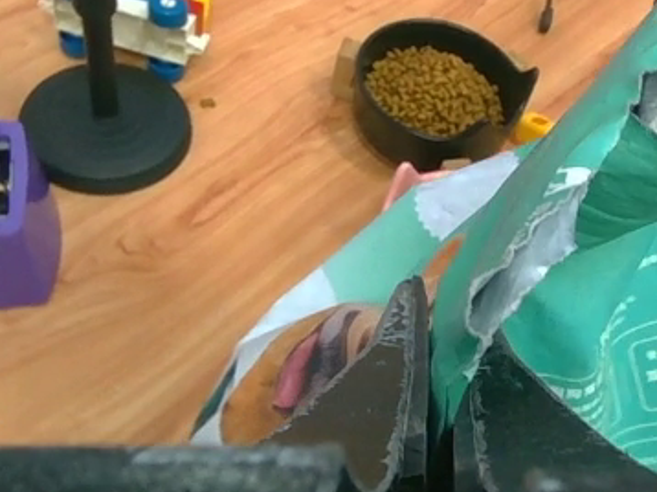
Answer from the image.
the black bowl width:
0.128 meters
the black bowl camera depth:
0.556 meters
